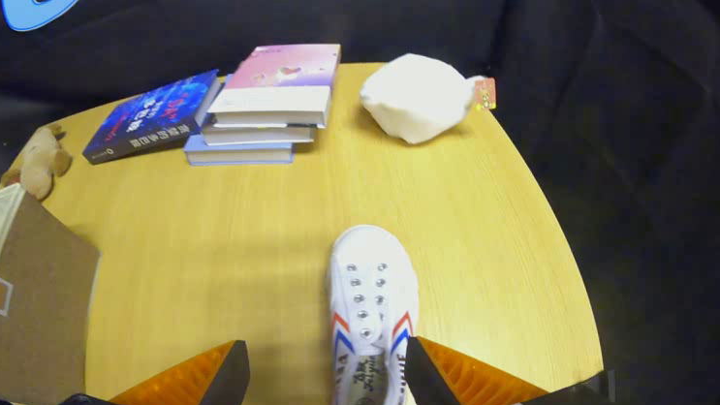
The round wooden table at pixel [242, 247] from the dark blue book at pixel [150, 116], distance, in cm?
33.0
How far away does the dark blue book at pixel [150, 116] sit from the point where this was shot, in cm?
44.0
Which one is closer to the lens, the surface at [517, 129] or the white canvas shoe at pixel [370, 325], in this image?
white canvas shoe at pixel [370, 325]
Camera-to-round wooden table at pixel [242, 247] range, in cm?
35.2
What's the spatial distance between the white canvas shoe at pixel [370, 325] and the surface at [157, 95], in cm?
59.3
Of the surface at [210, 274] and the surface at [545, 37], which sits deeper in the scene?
surface at [545, 37]
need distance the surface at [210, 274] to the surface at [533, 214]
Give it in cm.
41.4
